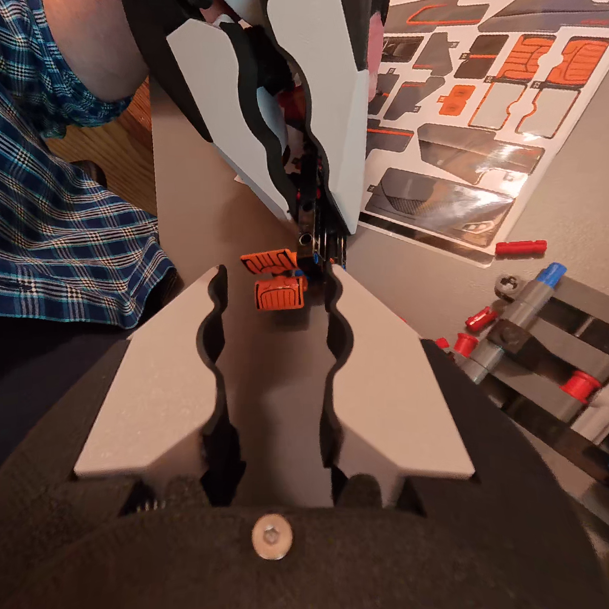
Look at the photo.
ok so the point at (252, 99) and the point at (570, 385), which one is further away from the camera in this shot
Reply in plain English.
The point at (252, 99), it's more distant.
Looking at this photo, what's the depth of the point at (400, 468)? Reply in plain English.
I'd estimate 65mm.
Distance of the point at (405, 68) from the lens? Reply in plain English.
I'd say 184mm.
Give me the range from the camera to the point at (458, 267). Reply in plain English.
I'd estimate 145mm.
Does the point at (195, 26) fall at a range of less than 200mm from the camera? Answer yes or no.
Yes
